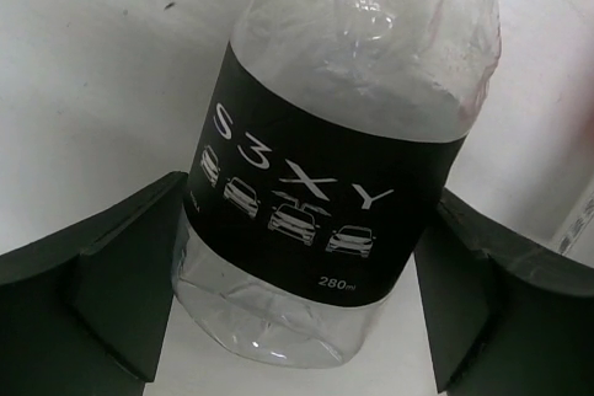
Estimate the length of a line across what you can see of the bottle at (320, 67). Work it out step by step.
Actual size ≈ 5.7 cm
Edge pixels: (233, 36), (472, 123)
Apparent size = √((472 - 233)² + (123 - 36)²) = 254 px
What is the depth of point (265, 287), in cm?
11.3
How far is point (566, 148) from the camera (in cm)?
15.9
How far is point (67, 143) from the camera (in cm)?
15.4
